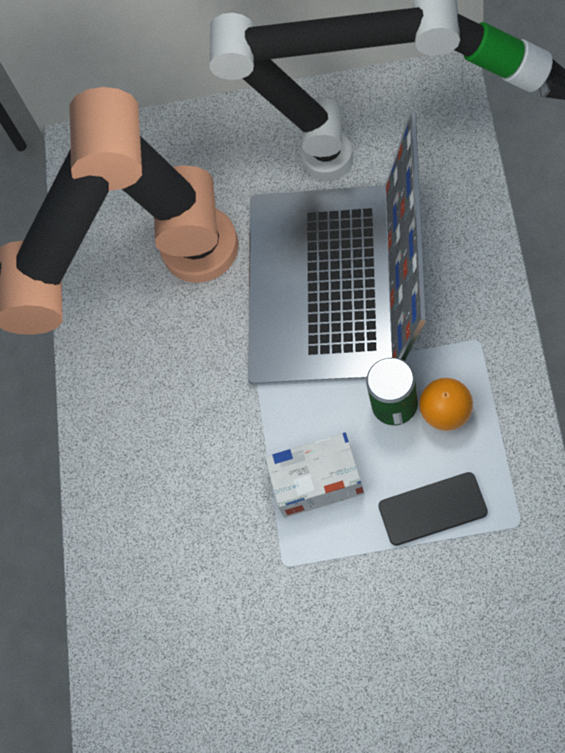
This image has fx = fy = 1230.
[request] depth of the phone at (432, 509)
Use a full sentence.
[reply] The phone at (432, 509) has a depth from the camera of 186 centimetres.
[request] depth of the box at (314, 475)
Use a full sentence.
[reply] The box at (314, 475) has a depth from the camera of 186 centimetres.
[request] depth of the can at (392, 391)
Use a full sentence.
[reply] The can at (392, 391) has a depth from the camera of 184 centimetres.
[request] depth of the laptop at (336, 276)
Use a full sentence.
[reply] The laptop at (336, 276) has a depth from the camera of 203 centimetres.
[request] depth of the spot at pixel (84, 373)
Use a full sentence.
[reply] The spot at pixel (84, 373) has a depth from the camera of 205 centimetres.
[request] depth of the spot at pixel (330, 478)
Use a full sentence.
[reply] The spot at pixel (330, 478) has a depth from the camera of 185 centimetres.
